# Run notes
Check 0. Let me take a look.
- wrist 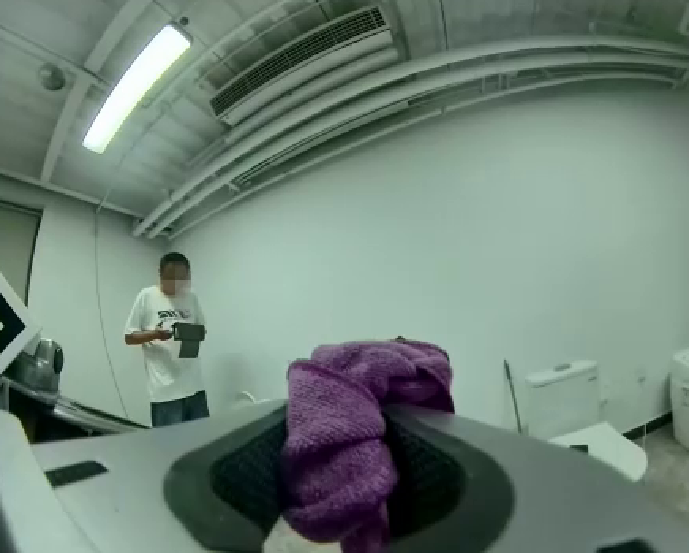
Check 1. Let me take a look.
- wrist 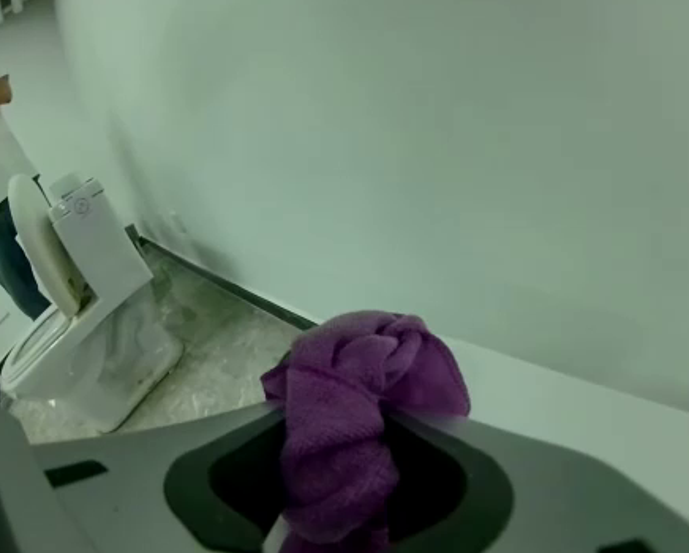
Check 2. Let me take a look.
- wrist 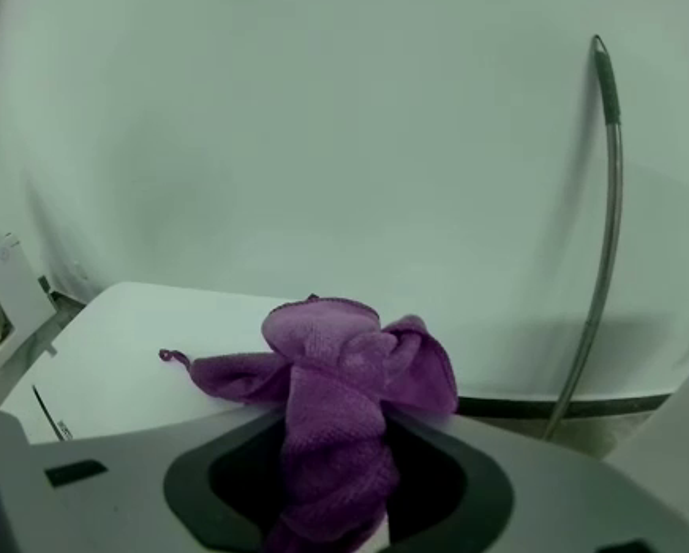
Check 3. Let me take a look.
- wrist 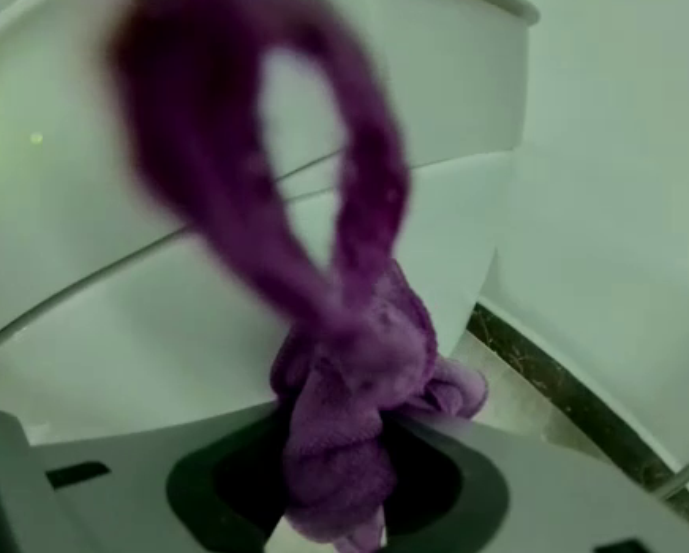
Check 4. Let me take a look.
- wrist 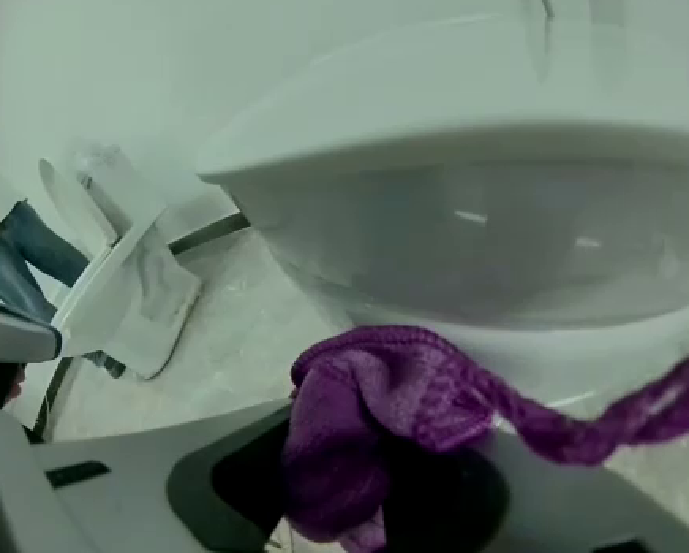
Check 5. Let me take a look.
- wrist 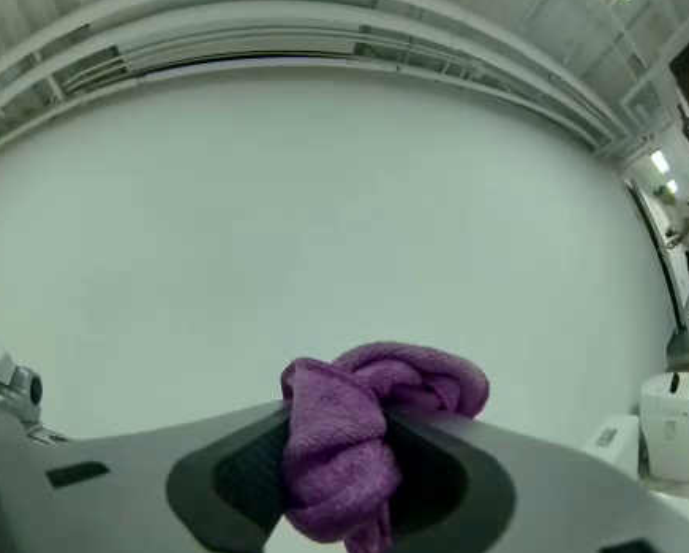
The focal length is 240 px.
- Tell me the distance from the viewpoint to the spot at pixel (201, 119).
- About 84 cm from the camera.
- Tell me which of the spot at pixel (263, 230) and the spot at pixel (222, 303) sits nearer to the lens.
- The spot at pixel (222, 303).
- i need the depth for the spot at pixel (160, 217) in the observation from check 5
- Estimated at 68 cm.
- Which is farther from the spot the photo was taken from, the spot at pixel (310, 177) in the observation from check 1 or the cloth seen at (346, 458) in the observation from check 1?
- That would be the spot at pixel (310, 177) in the observation from check 1.
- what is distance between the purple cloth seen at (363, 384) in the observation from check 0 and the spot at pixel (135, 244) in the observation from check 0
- They're about 343 cm apart.
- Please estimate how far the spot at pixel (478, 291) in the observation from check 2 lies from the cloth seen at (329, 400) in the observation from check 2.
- About 38 cm.
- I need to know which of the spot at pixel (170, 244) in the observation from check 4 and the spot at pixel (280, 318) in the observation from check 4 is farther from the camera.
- The spot at pixel (170, 244) in the observation from check 4 lies farther out.
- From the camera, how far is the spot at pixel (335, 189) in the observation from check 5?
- Close to 84 cm.
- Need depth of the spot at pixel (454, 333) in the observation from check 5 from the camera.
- 75 cm.
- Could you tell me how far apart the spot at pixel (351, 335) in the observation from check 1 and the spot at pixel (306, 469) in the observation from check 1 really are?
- It's about 6 cm.
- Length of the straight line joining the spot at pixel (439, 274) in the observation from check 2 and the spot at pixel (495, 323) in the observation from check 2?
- 15 cm or so.
